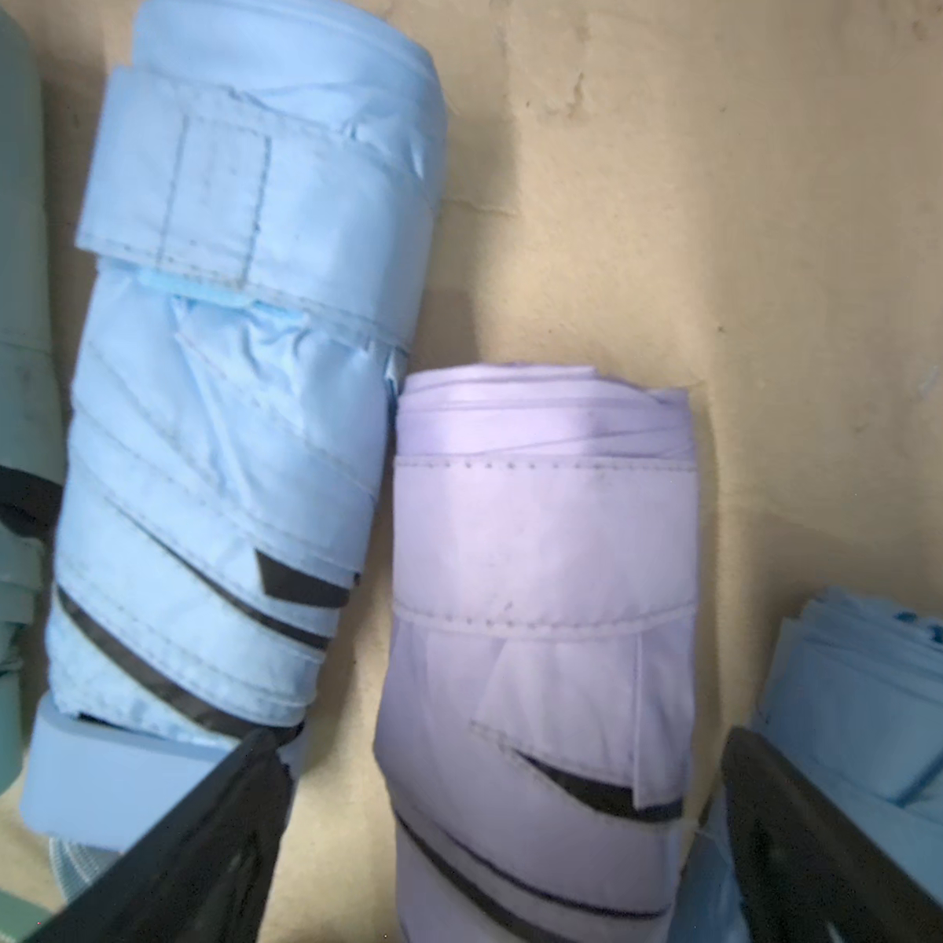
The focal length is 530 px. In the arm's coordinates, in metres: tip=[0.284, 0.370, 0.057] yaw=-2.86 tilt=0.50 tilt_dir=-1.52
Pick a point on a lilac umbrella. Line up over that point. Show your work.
Lilac umbrella: at (543, 619)
Where the gripper would land: (508, 769)
Offset right in the image ≈ 0.005 m
Offset up in the image ≈ 0.026 m
Image right, in the arm's axes = (cos(yaw), sin(yaw)) = (cos(-2.86), sin(-2.86)) = (-0.961, -0.278)
Image up, in the arm's axes = (-sin(yaw), cos(yaw)) = (0.278, -0.961)
Move = offset right × image right + offset up × image up = 0.005 × (-0.961, -0.278) + 0.026 × (0.278, -0.961) = (0.002, -0.026) m
Goal = tip + move = (0.284, 0.370) + (0.002, -0.026) = (0.286, 0.344) m
Length of the move = √(0.002² + (-0.026)²) = 0.026 m
Lined up to begin with (within 0.02 m)? 0.026 ≥ 0.02, so no
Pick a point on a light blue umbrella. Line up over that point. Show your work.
Light blue umbrella: at (243, 392)
Where the gripper would land: (508, 769)
Offset right in the image ≈ -0.048 m
Offset up in the image ≈ 0.063 m
Image right, in the arm's axes = (cos(yaw), sin(yaw)) = (cos(-2.86), sin(-2.86)) = (-0.961, -0.278)
Image up, in the arm's axes = (-sin(yaw), cos(yaw)) = (0.278, -0.961)
Move = offset right × image right + offset up × image up = -0.048 × (-0.961, -0.278) + 0.063 × (0.278, -0.961) = (0.064, -0.047) m
Goal = tip + move = (0.284, 0.370) + (0.064, -0.047) = (0.348, 0.323) m
Length of the move = √(0.064² + (-0.047)²) = 0.079 m
Lined up to begin with (within 0.02 m)? 0.079 ≥ 0.02, so no
